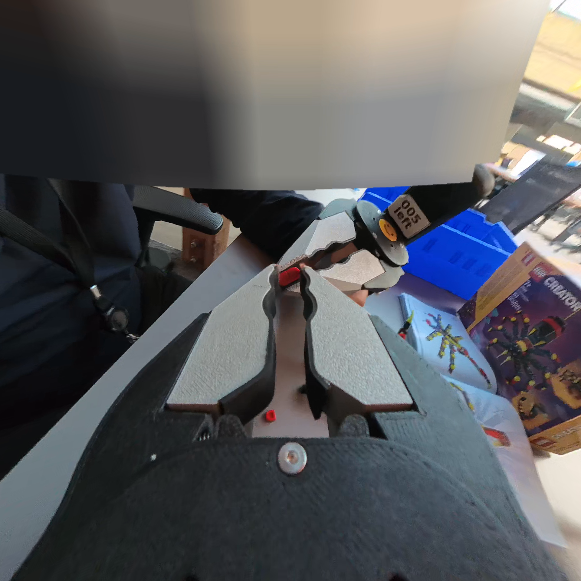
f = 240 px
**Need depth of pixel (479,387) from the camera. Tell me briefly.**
Estimated at 29.1 cm.

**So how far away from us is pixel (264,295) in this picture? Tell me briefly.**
10.6 cm, roughly.

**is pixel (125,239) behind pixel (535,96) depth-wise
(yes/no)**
No.

